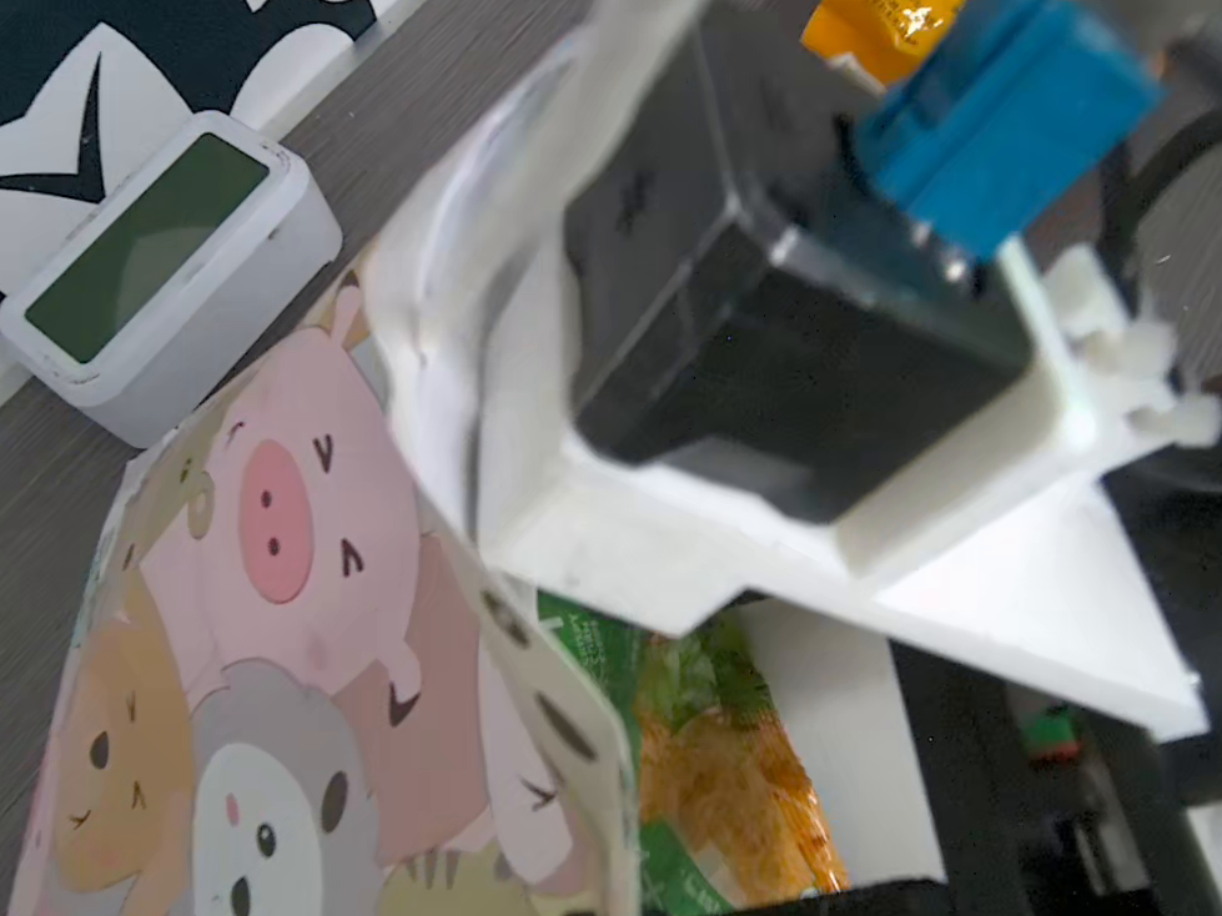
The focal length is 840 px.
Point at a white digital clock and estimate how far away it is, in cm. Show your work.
Position in the image: (159, 293)
Opposite edges: (60, 394), (297, 156)
Apparent size = sqrt((297 - 60)^2 + (394 - 156)^2) = 336 px
Real size: about 13.3 cm
Distance = focal length * real size / apparent size = 840 * 13.3 / 336 = 33.2 cm
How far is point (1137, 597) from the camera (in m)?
0.113
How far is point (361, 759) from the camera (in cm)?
13.4
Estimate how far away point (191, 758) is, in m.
0.172
